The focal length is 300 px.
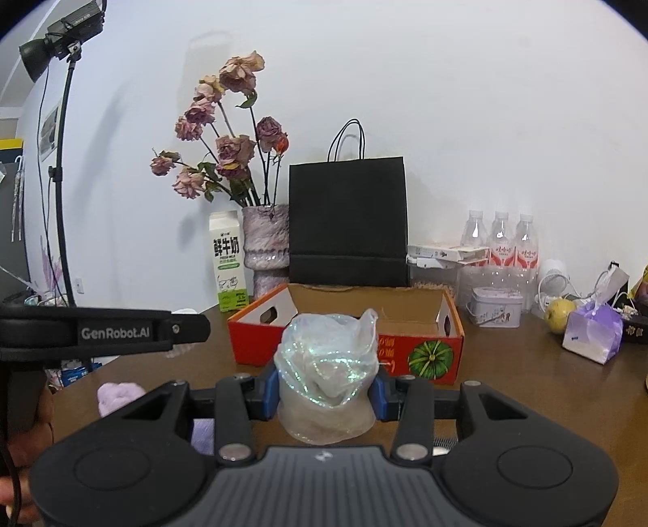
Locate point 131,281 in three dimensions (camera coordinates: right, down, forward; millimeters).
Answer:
(-789, -41, 1035)

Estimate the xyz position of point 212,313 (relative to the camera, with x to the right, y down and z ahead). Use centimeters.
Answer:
(-27.0, 5.0, 68.0)

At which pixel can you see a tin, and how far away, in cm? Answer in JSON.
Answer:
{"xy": [493, 310], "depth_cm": 51.9}

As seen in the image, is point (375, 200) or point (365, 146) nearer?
point (375, 200)

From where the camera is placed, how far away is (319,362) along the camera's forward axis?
0.373 ft

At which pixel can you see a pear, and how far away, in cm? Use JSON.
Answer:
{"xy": [558, 314], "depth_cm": 43.7}

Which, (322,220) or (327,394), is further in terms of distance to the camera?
(322,220)

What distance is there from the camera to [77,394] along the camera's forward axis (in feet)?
1.05

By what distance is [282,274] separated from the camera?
0.69 metres

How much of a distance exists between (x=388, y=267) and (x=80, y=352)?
0.56 m

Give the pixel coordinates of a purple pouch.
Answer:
[593, 334]

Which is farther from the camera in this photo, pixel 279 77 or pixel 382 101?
pixel 279 77

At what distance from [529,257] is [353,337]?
60.3cm

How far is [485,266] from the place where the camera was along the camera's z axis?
1.904ft

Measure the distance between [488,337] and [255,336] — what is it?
0.40 m

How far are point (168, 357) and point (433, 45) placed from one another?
2.922 feet

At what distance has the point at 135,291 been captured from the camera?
103.9 centimetres

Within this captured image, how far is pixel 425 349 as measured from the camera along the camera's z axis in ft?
1.16

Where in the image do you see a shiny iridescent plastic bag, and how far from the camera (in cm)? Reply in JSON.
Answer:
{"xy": [328, 374], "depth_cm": 10.9}

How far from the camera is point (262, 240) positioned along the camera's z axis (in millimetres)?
655

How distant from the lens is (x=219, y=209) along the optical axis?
2.673 feet
